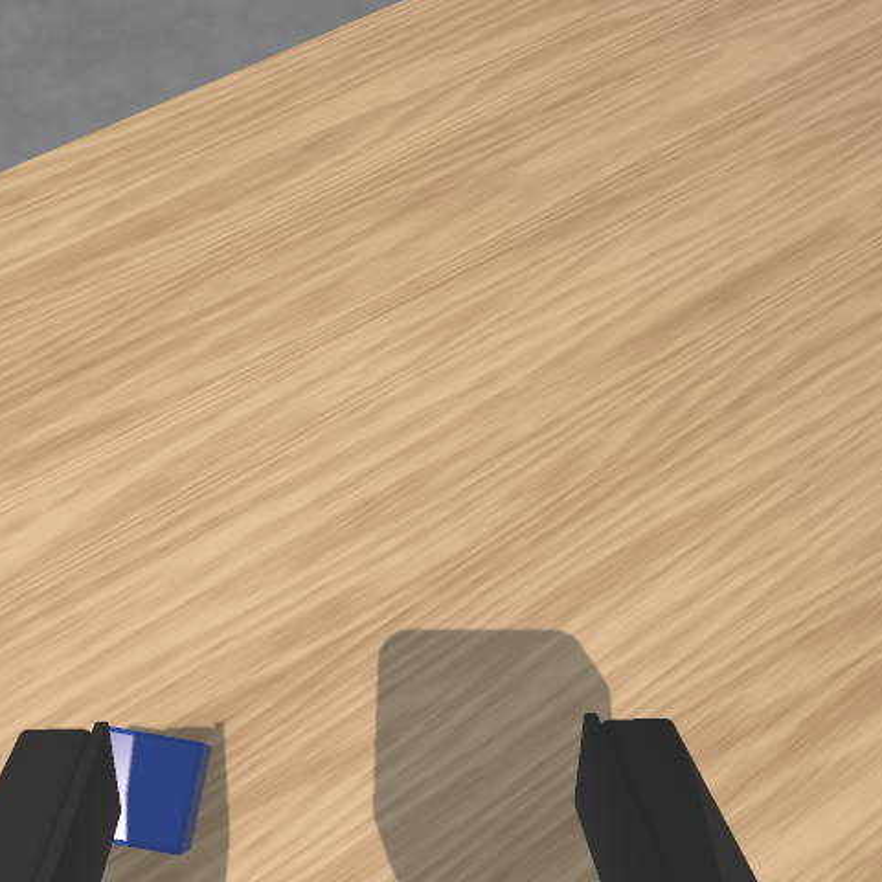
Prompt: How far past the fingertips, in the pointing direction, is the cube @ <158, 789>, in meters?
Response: ~0.030 metres

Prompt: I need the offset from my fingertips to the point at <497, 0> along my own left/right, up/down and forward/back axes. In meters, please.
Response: right by 0.049 metres, up by 0.110 metres, forward by 0.206 metres

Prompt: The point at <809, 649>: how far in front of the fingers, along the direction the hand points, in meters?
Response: ~0.069 metres

